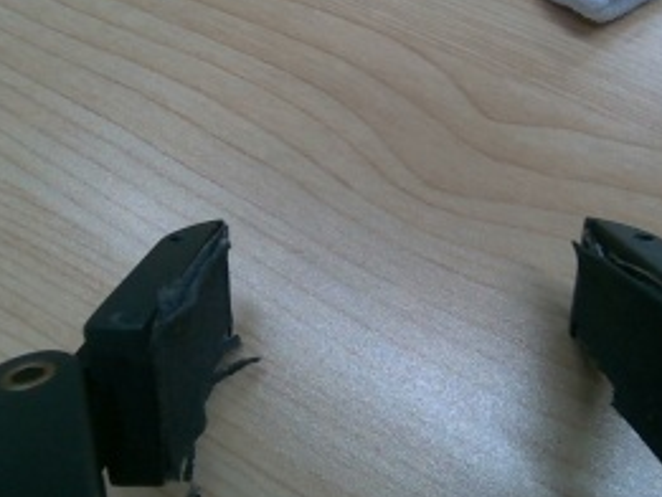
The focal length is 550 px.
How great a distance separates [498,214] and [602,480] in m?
0.054

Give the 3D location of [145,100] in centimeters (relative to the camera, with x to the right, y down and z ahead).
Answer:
(-4.6, -3.7, 13.8)

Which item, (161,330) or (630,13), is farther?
(630,13)

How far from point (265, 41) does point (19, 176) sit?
0.225 feet

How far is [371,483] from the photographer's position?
9.5 cm

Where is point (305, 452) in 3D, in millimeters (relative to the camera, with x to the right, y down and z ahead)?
(-4, 36, 98)

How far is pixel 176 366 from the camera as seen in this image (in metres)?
0.071

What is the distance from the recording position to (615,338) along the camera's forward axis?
0.079 m

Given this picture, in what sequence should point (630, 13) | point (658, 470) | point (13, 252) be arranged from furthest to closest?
point (630, 13)
point (13, 252)
point (658, 470)

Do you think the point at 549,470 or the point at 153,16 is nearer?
the point at 549,470

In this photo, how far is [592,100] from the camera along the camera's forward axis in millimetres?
131

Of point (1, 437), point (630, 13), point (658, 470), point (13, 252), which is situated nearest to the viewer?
point (1, 437)

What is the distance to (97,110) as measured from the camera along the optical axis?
137 millimetres

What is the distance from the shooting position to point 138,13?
0.153 meters

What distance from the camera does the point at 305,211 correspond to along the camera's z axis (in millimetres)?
121

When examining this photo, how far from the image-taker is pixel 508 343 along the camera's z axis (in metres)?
0.105

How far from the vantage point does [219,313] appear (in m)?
0.088

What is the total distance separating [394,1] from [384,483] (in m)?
0.123

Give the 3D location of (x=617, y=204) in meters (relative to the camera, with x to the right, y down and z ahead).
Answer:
(0.063, -0.010, 0.117)

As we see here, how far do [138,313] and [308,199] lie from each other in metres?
0.061

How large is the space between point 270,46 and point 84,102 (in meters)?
0.049

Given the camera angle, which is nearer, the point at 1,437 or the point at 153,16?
the point at 1,437

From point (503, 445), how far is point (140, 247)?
0.082m
